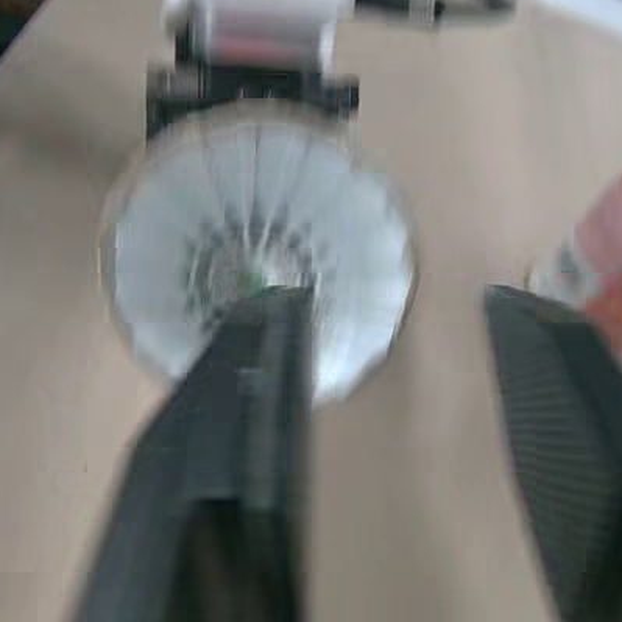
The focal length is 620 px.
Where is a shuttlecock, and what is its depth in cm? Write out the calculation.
Position in the image: (256, 250)
Opposite edges: (108, 220), (415, 273)
Size in the image = sqrt((415 - 108)^2 + (273 - 220)^2) = 312 px
Physical size ≈ 7.1 cm
Distance = focal length * physical size / size in the image = 620 * 7.1 / 312 = 14.1 cm
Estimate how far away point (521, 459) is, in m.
0.081
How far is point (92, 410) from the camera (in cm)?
22.7
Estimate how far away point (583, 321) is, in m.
0.080
